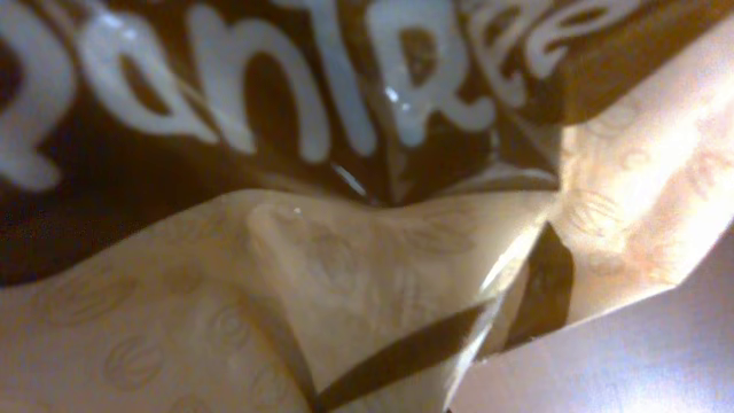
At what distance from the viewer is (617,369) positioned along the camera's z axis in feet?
0.695

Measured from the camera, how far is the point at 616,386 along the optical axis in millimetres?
212

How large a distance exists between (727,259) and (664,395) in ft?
0.268

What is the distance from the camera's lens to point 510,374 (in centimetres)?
22.7

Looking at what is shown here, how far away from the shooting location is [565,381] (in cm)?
21.9

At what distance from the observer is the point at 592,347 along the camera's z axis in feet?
0.705

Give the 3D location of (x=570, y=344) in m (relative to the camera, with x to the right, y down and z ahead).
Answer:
(0.122, 0.082, 0.218)

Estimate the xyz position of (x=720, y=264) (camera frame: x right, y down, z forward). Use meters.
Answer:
(0.191, 0.032, 0.197)

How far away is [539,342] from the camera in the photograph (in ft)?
0.728

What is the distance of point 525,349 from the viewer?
22.4 cm

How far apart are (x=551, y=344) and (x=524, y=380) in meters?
0.027

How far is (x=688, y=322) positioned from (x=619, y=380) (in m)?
0.048

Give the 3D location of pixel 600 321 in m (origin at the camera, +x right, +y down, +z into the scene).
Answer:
(0.137, 0.067, 0.213)

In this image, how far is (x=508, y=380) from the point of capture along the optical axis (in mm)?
227

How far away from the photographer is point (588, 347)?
0.706 ft
